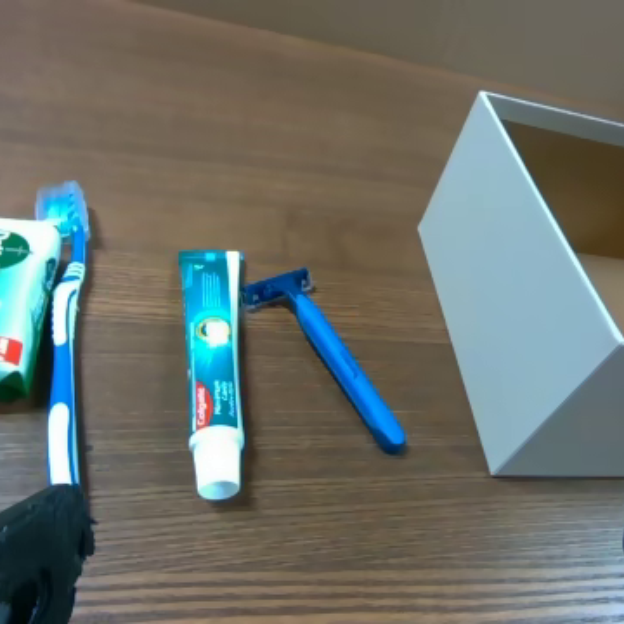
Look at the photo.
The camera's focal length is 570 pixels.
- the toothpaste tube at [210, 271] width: 2 cm
